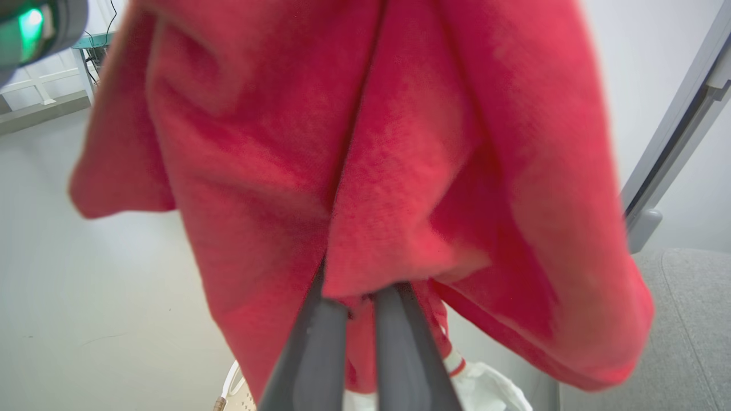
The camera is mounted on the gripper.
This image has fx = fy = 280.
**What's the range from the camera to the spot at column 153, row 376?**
About 0.543 meters.

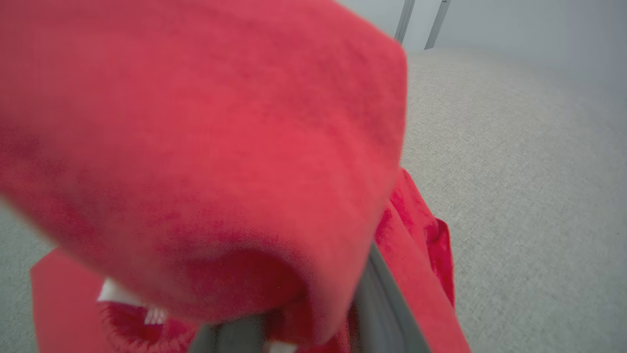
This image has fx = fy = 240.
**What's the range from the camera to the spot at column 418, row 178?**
About 0.236 meters.

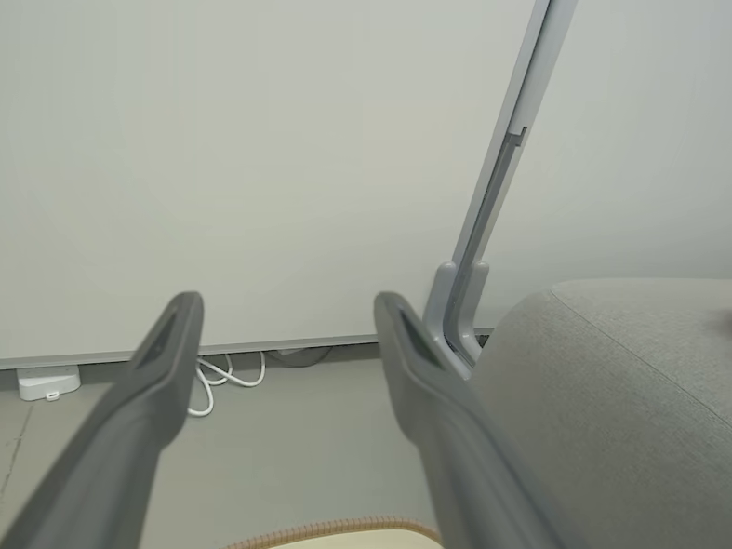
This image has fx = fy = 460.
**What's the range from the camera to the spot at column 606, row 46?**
About 0.807 meters.

